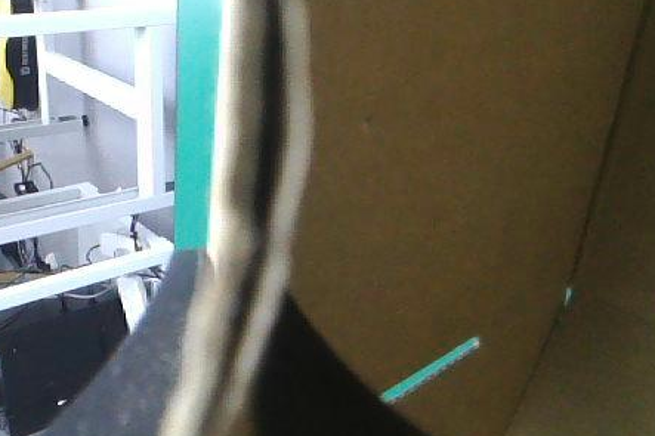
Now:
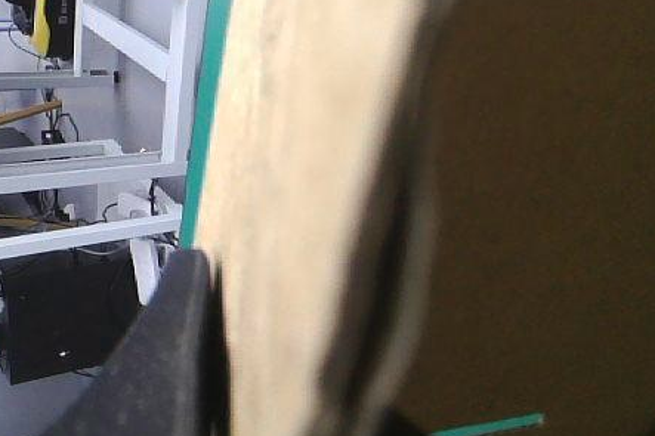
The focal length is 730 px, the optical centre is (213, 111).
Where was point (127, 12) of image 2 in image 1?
[89, 55]
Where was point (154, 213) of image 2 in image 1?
[138, 249]
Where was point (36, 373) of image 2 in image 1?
[35, 425]
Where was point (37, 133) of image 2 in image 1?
[10, 186]
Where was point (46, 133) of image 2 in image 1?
[19, 185]
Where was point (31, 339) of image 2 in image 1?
[28, 392]
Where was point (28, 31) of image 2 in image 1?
out of view
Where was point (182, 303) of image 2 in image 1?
on the gripper
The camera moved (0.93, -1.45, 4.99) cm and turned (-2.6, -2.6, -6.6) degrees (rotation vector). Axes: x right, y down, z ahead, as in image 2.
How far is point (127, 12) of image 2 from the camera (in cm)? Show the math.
Match in image 1: (89, 55)
Lens distortion: small
Without the rotation = (89, 55) rotated by (2.6, 2.6, 6.6) degrees = (131, 10)
Shift in x = 131 − 127 = 4 px, too small to triangulate
Estimated depth ≈ 304.1 cm
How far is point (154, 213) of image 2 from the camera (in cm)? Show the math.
Match in image 1: (138, 249)
Lens distortion: small
Without the rotation = (138, 249) rotated by (2.6, 2.6, 6.6) degrees = (158, 207)
Shift in y = 207 − 213 = -6 px, too small to triangulate
Estimated depth ≈ 256.1 cm
